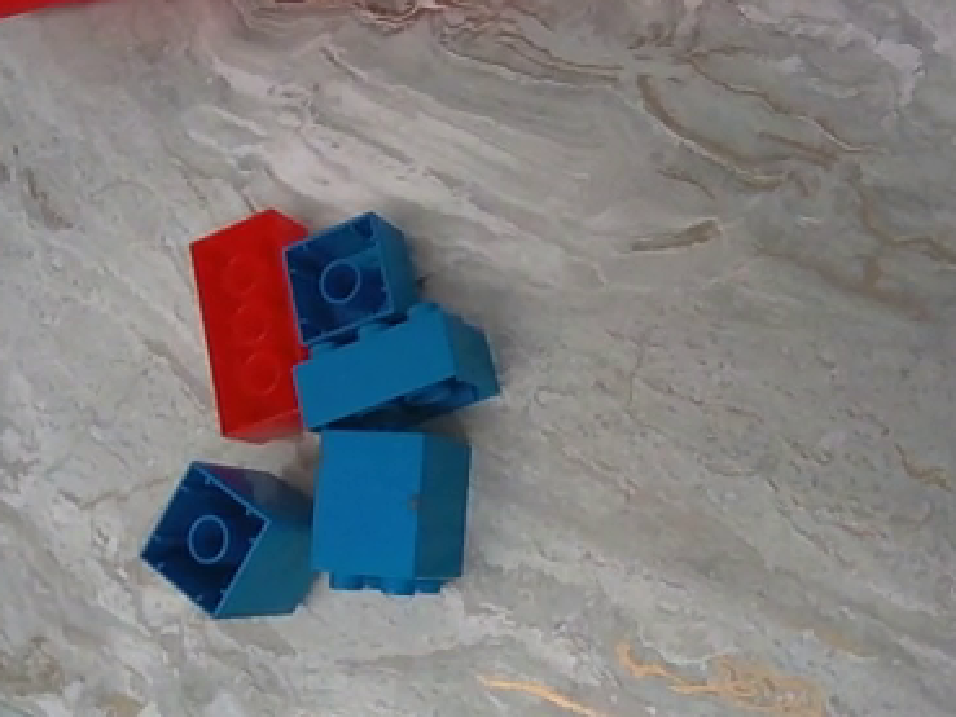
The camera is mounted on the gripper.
The blue legos at (392, 506) width, in cm? 4.2
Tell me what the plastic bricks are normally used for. Building things in play
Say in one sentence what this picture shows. The picture shows a small group of red and blue toy building bricks on a marbled grey surface.
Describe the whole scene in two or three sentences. Several blue plastic building bricks and a red one lie close together on a grey, marble-patterned surface. Some of the bricks are turned so their hollow undersides show. A bit of something red is visible at the top left corner.
